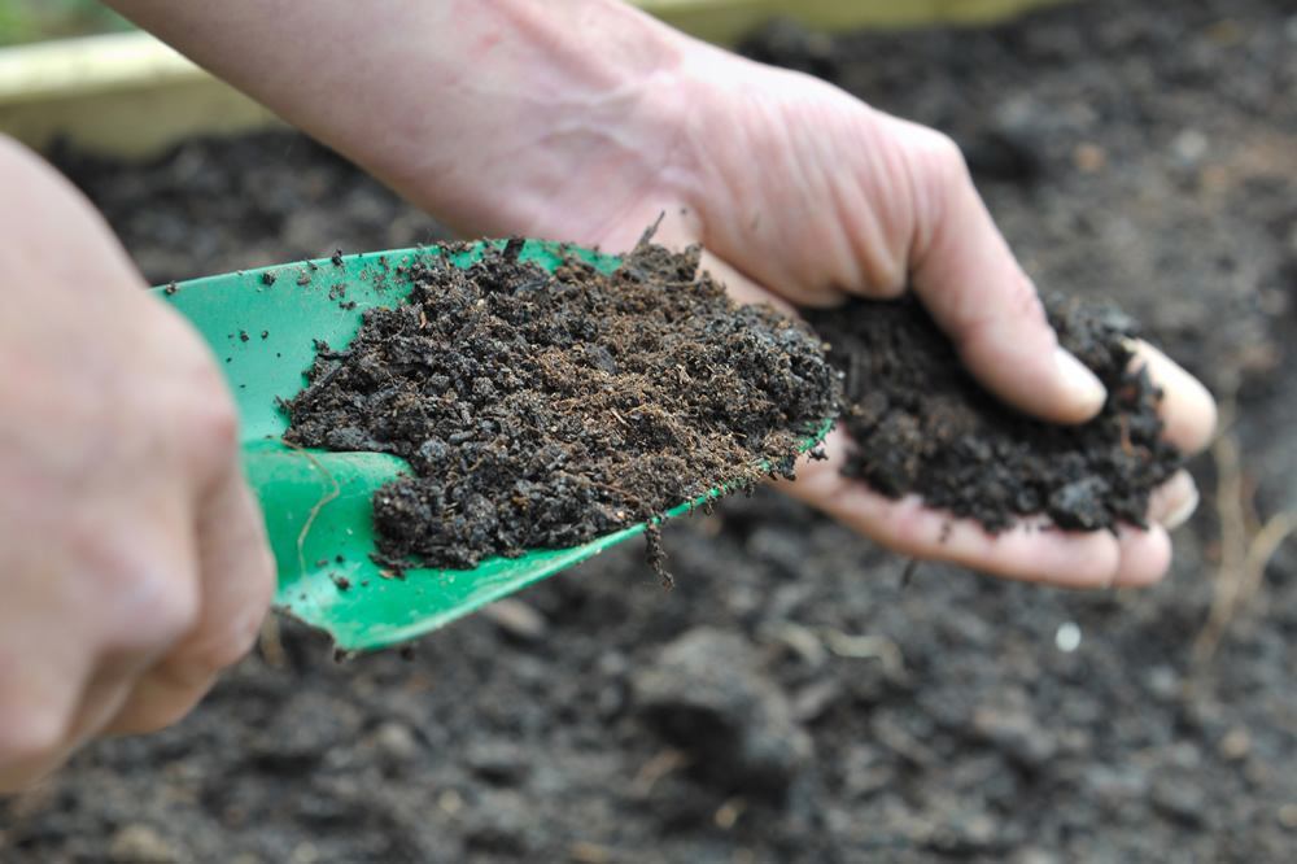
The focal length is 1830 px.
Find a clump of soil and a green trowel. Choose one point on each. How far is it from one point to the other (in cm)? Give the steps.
Clump of soil: at (562, 402), depth ≈ 39.1 cm
Green trowel: at (343, 484), depth ≈ 37.3 cm
Offset across the image ≈ 4.7 cm
Depth offset = 39.1 - 37.3 = 1.8 cm
Straight-line distance = √(offset across the image² + depth offset²) = √(4.7² + 1.8²) = 5.0 cm
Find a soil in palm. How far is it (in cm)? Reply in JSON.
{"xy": [988, 435], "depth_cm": 48.5}
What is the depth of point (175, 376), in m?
0.288
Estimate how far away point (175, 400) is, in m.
0.288
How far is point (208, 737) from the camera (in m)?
0.514
